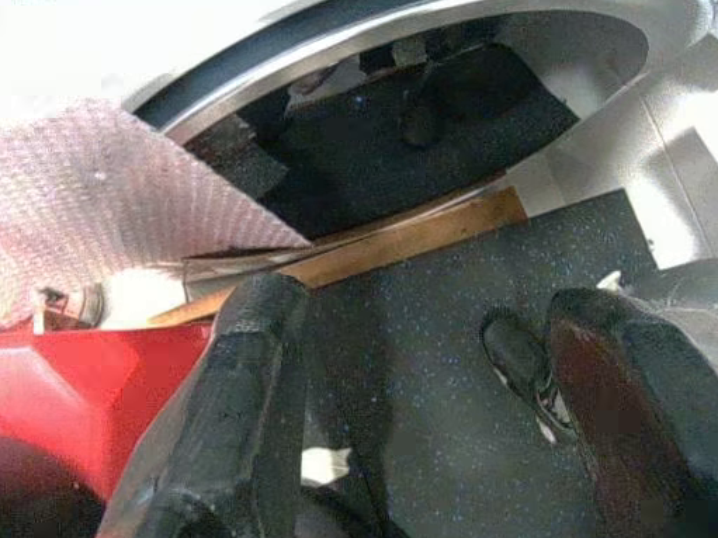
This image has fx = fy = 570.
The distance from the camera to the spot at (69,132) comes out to 9.7 inches.
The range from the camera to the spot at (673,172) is 25.4 inches.
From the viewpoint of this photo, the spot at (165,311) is 31.6 inches away.
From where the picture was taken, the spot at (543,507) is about 28.0 inches away.
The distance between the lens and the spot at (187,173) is 11.2 inches.
